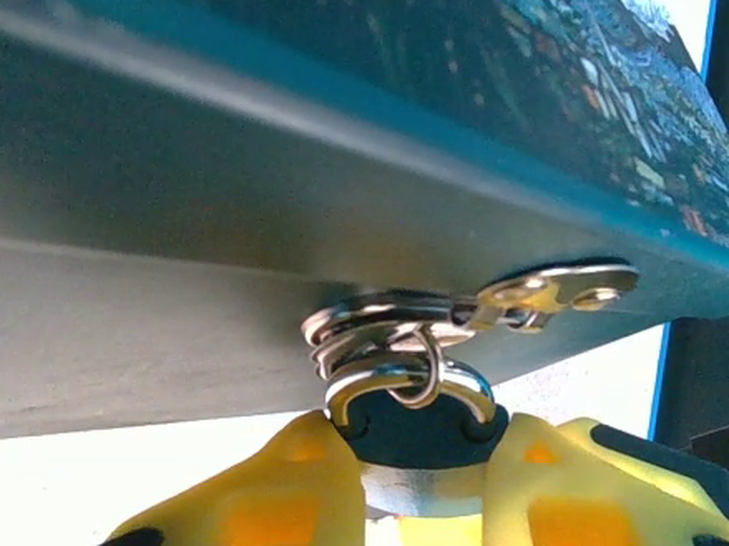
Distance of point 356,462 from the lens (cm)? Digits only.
8.0
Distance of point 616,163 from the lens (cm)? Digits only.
6.6
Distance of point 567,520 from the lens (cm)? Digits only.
6.9
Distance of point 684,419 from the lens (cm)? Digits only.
64.8
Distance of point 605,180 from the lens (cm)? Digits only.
6.2
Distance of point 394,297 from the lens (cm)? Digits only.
7.4
